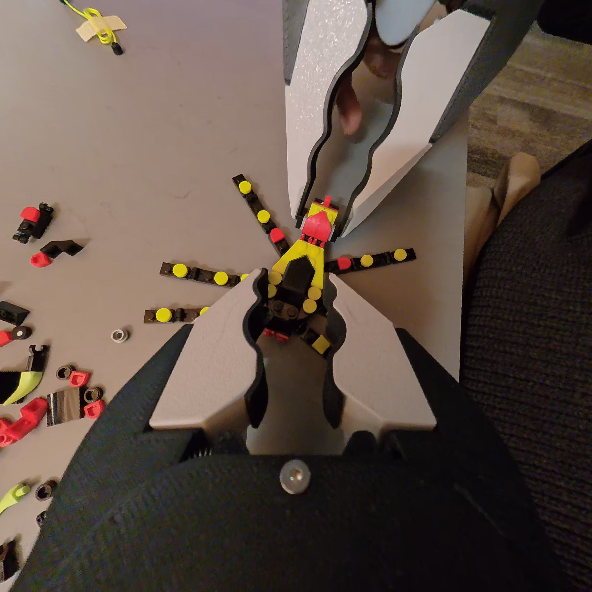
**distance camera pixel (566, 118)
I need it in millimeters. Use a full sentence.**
The z-distance from the camera to pixel (566, 118) is 1254 mm.

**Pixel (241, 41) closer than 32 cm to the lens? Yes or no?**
yes

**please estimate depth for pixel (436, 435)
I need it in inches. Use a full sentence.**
The estimated depth of pixel (436, 435) from the camera is 2.4 in.

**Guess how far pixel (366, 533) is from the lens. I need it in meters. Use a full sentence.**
Pixel (366, 533) sits 0.042 m from the camera.

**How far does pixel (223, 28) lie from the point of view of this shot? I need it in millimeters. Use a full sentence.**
The camera sees pixel (223, 28) at a depth of 225 mm.

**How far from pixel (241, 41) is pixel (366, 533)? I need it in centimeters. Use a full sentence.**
Pixel (366, 533) and pixel (241, 41) are 31.5 cm apart.

